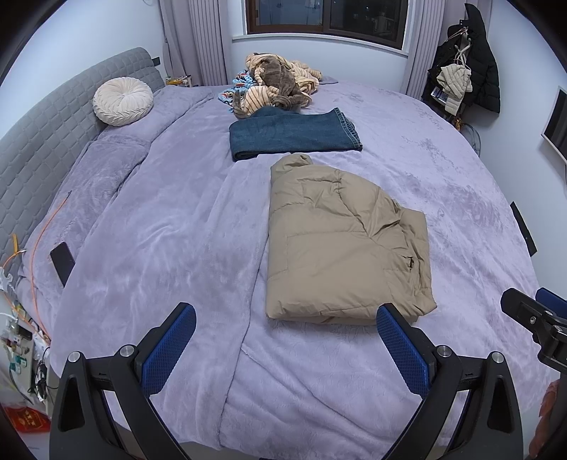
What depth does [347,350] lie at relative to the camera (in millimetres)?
325

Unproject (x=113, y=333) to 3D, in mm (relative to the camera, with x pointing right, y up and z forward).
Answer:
(-348, -188, 322)

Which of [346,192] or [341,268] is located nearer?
[341,268]

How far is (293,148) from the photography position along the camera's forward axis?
2.145ft

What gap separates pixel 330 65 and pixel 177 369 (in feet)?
7.096

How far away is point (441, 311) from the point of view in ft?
1.139

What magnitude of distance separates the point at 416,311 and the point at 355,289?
0.366ft

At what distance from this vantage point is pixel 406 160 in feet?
2.168

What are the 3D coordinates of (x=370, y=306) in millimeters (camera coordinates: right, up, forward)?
(124, -91, 284)

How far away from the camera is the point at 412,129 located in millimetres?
813

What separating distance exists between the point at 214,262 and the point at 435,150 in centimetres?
96.7

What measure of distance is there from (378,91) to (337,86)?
0.287 m

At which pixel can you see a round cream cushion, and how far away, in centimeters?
[122, 101], 72.4 centimeters

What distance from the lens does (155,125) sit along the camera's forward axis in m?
0.852

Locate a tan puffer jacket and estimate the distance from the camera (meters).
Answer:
(337,241), 0.340 meters

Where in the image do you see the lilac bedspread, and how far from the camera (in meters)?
(159, 230), 0.469 meters

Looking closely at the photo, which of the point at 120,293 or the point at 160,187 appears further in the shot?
the point at 160,187

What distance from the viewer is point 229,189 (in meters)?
0.548

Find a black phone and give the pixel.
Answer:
(61, 262)

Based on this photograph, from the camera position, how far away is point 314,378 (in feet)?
0.991

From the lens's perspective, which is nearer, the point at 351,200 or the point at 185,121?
the point at 351,200
